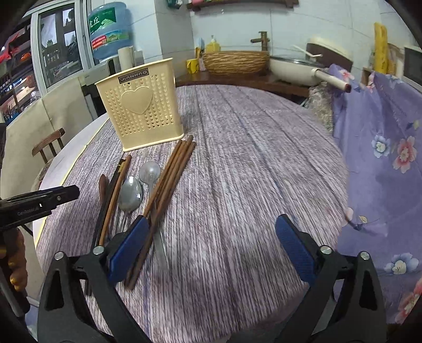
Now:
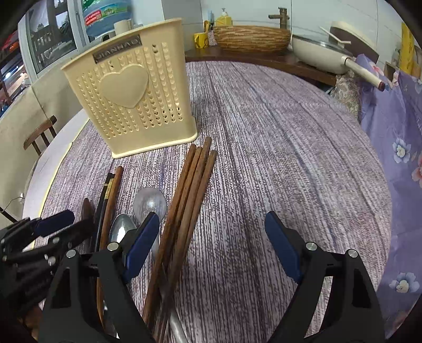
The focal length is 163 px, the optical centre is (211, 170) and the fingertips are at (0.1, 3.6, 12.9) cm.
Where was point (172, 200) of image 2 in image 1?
[164, 168]
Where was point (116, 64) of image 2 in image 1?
[133, 85]
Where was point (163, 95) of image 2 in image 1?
[161, 106]
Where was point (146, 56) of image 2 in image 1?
[151, 81]
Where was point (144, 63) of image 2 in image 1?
[150, 86]
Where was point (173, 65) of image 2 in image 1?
[167, 87]
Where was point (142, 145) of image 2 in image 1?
[145, 141]
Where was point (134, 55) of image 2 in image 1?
[144, 80]
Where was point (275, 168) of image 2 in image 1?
[235, 149]
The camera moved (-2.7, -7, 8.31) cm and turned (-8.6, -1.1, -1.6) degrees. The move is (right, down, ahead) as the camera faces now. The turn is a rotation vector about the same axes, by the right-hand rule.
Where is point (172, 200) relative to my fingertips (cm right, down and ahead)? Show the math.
Same point in image 1: (164, 168)
Lens distortion: small
Corrected for the turn = (164, 168) rotated by (8.6, 1.1, 1.6) degrees = (167, 142)
Parallax in y = 142 − 200 = -58 px
Pixels from centre = 142 − 170 = -28 px
Depth = (focal length × move down − pixels from centre × move ahead) ÷ parallax = (163 × (-7) − (-28) × 8.31) ÷ (-58) = (-1141 − (-232.68)) ÷ (-58) = -908.32 ÷ (-58) = 15.7 cm
Right of the camera = (x − centre x) × depth ÷ focal length = (172 − 211) × 15.7 ÷ 163 = -3.8 cm
Down from the camera = (y − centre y) × depth ÷ focal length = (200 − 170) × 15.7 ÷ 163 = 2.9 cm
From the fingertips = (right, down, depth) − fingertips = (-3.8, 2.9, 15.7) − (0.1, 3.6, 12.9) = (-3.9, -0.7, 2.8) cm
Between the fingers? no
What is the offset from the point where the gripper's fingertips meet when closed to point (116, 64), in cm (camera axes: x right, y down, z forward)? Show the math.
Same point in image 1: (133, 85)
Lens distortion: too large to triangulate
Depth by eye ≈ 11.4 cm
Right of the camera ≈ -9.4 cm
Down from the camera ≈ -10.4 cm
From the fingertips = (right, down, depth) − fingertips = (-9.4, -10.4, 11.4) − (0.1, 3.6, 12.9) = (-9.5, -14.0, -1.5) cm
Between the fingers? no
